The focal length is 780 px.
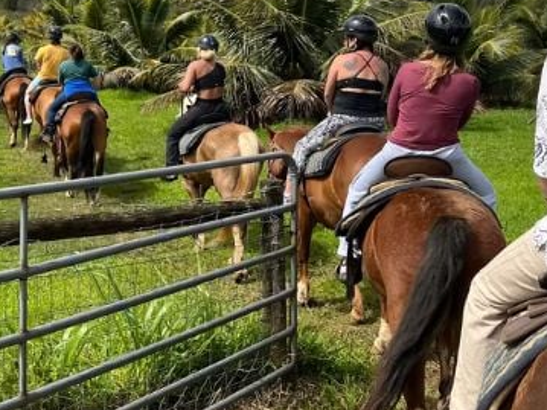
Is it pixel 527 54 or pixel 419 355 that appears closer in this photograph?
pixel 419 355

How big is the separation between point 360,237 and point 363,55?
217 cm

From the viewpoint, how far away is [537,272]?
2615 mm

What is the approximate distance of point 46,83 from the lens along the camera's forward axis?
44.6ft

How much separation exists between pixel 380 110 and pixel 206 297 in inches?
98.5

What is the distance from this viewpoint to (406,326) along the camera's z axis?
11.8 feet

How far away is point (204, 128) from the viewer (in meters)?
8.87

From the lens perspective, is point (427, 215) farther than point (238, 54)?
No

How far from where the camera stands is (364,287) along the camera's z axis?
284 inches

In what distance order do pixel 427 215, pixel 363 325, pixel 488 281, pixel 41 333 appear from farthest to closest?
pixel 363 325 > pixel 427 215 > pixel 41 333 > pixel 488 281

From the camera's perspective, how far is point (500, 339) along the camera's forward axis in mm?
2560

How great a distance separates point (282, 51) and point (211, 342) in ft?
47.0

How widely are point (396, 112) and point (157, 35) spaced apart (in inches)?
836

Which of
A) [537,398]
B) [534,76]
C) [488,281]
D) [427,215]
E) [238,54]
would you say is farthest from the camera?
[534,76]

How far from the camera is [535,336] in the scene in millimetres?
2249

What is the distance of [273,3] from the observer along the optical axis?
17.9m

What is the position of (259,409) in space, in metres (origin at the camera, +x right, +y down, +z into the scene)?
(-0.08, 1.22, 4.84)

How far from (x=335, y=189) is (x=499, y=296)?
363cm

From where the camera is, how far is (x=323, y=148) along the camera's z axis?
6559 mm

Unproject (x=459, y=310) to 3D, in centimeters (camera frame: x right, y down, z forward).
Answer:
(93, 52, 393)

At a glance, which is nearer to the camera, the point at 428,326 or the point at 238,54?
the point at 428,326

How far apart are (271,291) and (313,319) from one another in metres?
1.69

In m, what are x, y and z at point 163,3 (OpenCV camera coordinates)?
(-3.59, -6.59, 25.18)
